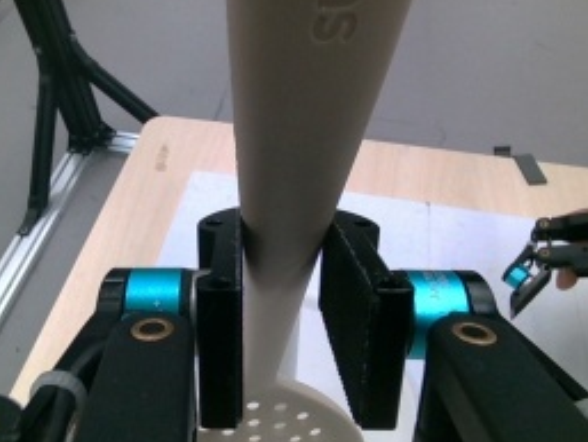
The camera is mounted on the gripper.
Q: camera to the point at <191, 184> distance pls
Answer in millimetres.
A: 534 millimetres
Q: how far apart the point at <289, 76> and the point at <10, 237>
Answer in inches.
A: 53.9 inches
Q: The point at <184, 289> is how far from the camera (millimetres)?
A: 80 millimetres
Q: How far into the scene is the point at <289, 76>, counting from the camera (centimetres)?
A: 6.6 centimetres
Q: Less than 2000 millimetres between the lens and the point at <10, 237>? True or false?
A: True
